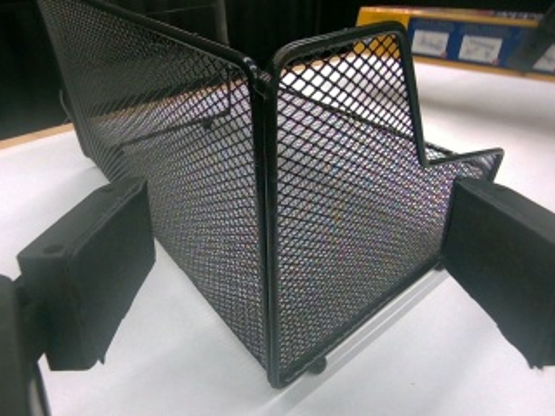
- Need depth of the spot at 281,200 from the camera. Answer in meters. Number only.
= 0.115
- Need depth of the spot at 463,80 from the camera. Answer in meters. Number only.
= 0.596
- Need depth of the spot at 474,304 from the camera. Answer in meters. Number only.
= 0.227
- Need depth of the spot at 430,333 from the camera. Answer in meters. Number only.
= 0.211
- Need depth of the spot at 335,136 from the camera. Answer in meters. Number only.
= 0.116
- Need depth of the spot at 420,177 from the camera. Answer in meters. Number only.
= 0.167
